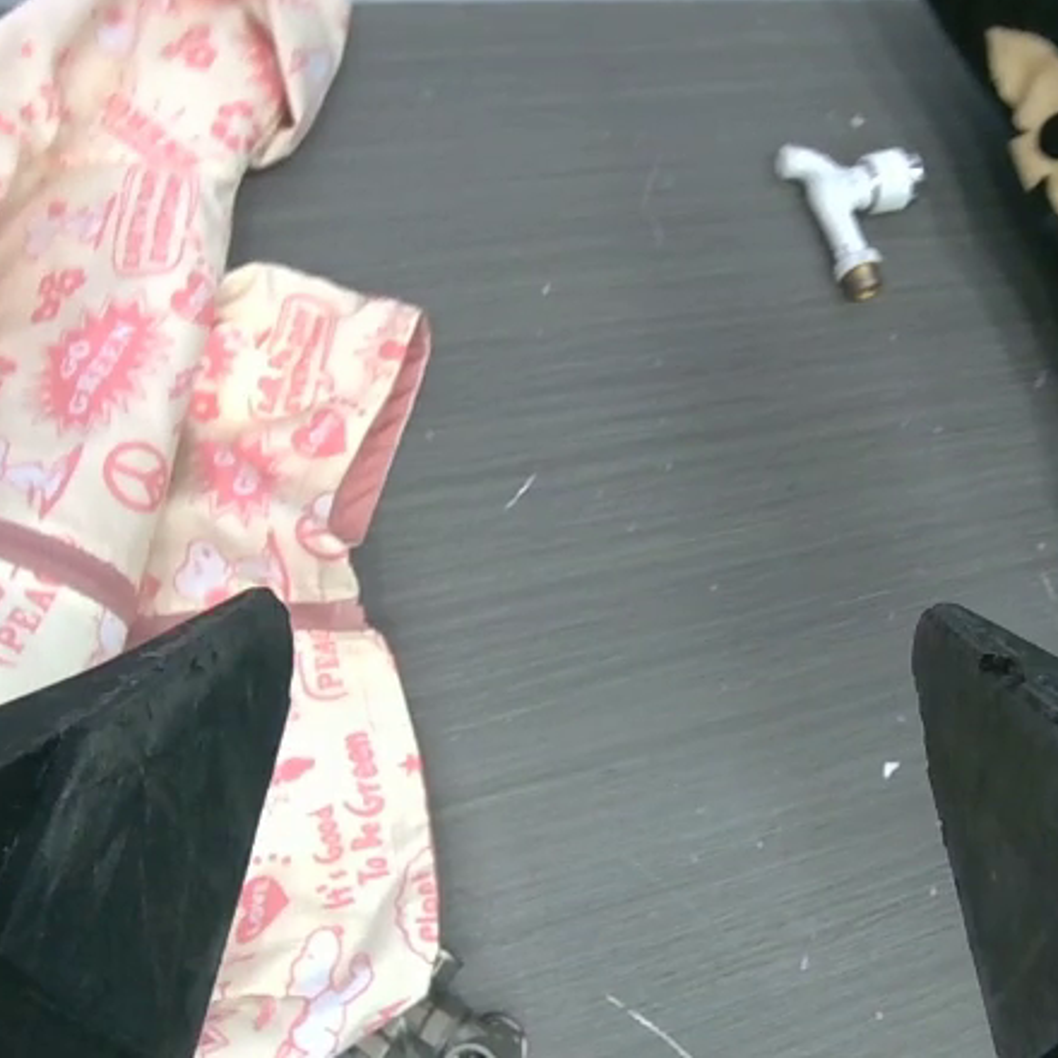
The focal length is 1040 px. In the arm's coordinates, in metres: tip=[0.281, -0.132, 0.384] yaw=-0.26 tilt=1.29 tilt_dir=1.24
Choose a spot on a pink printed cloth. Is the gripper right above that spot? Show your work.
Pink printed cloth: at (61, 431)
Spot straight below the gripper: (422, 834)
Gap right in the picture ≈ -0.167 m
Gap up in the picture ≈ 0.153 m
Picture right, in the arm's axes = (cos(yaw), sin(yaw)) = (cos(-0.26), sin(-0.26)) = (0.966, -0.257)
Picture up, in the arm's axes = (-sin(yaw), cos(yaw)) = (0.257, 0.966)
Move = gap right · picture right + gap up · picture up = -0.167 · (0.966, -0.257) + 0.153 · (0.257, 0.966) = (-0.122, 0.191) m
Target = tip + move = (0.281, -0.132) + (-0.122, 0.191) = (0.159, 0.059) m
Length of the move = √((-0.122)² + 0.191²) = 0.227 m
Lined up (within 0.02 m)? 0.227 ≥ 0.02, so no
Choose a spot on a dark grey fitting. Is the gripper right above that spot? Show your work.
Dark grey fitting: at (443, 1015)
Spot straight below the gripper: (422, 834)
Gap right in the picture ≈ 0.016 m
Gap up in the picture ≈ -0.074 m
Picture right, in the arm's axes = (cos(yaw), sin(yaw)) = (cos(-0.26), sin(-0.26)) = (0.966, -0.257)
Picture up, in the arm's axes = (-sin(yaw), cos(yaw)) = (0.257, 0.966)
Move = gap right · picture right + gap up · picture up = 0.016 · (0.966, -0.257) + (-0.074) · (0.257, 0.966) = (-0.004, -0.076) m
Target = tip + move = (0.281, -0.132) + (-0.004, -0.076) = (0.277, -0.208) m
Length of the move = √((-0.004)² + (-0.076)²) = 0.076 m
Lined up (within 0.02 m)? 0.076 ≥ 0.02, so no
